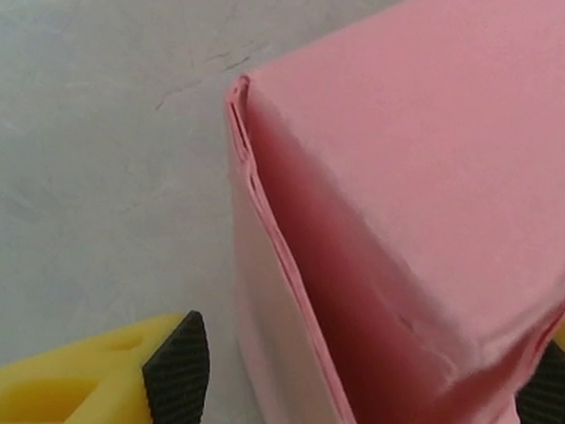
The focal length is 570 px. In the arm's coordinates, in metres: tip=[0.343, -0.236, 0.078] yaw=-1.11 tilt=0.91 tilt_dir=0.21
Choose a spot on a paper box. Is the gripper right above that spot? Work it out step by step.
Paper box: at (444, 160)
Spot straight below the gripper: (357, 343)
Offset right in the picture ≈ -0.005 m (measured in the arm's xy plane; from this camera angle, the point appears right of the landing spot)
Offset up in the picture ≈ 0.016 m
Picture right, in the arm's axes = (cos(yaw), sin(yaw)) = (cos(-1.11), sin(-1.11)) = (0.445, -0.896)
Picture up, in the arm's axes = (-sin(yaw), cos(yaw)) = (0.896, 0.445)
Move = offset right × picture right + offset up × picture up = -0.005 × (0.445, -0.896) + 0.016 × (0.896, 0.445) = (0.012, 0.012) m
Goal = tip + move = (0.343, -0.236) + (0.012, 0.012) = (0.355, -0.224) m
Distance to move = √(0.012² + 0.012²) = 0.017 m
Lined up (within 0.02 m)? 0.017 < 0.02, so yes
